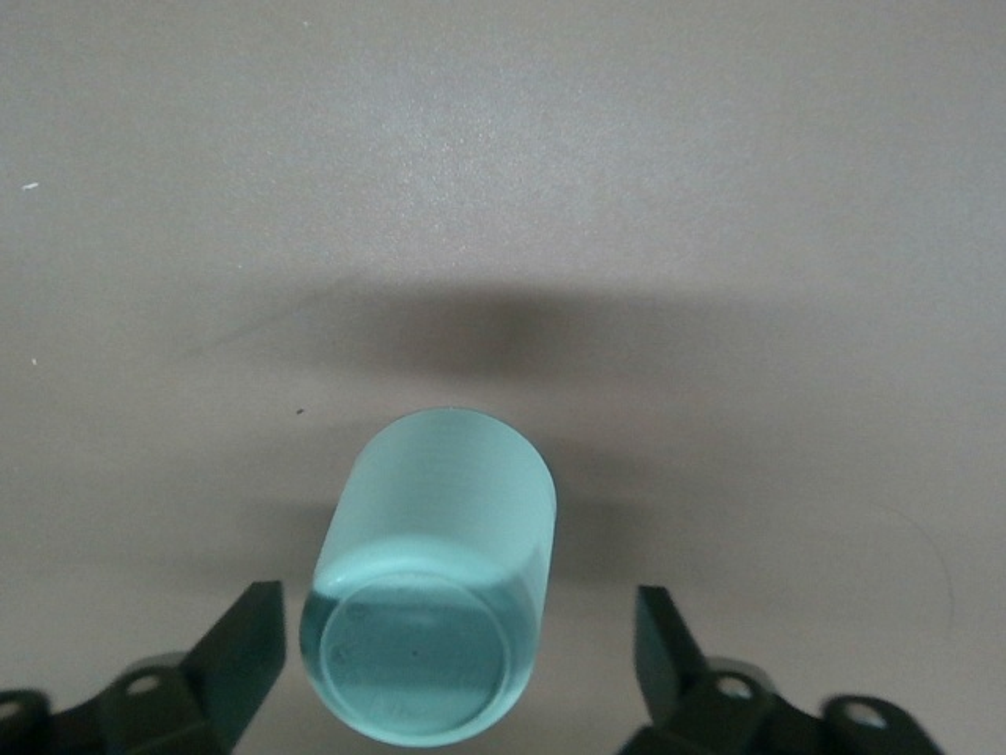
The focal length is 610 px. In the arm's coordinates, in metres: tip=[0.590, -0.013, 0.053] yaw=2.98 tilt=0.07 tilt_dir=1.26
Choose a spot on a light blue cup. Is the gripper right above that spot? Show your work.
Light blue cup: at (420, 622)
Spot straight below the gripper: (466, 601)
Offset right in the image: about -0.009 m
Offset up in the image: about 0.010 m (as if seen from straight overhead; perspective puts the point's pixel below the landing spot)
Image right, in the arm's axes = (cos(yaw), sin(yaw)) = (cos(2.98), sin(2.98)) = (-0.987, 0.161)
Image up, in the arm's axes = (-sin(yaw), cos(yaw)) = (-0.161, -0.987)
Move = offset right * image right + offset up * image up = -0.009 * (-0.987, 0.161) + 0.010 * (-0.161, -0.987) = (0.007, -0.011) m
New position = tip + move = (0.590, -0.013) + (0.007, -0.011) = (0.597, -0.024) m
Distance to move = sqrt(0.007^2 + (-0.011)^2) = 0.013 m
Lined up (within 0.02 m)? 0.013 < 0.02, so yes
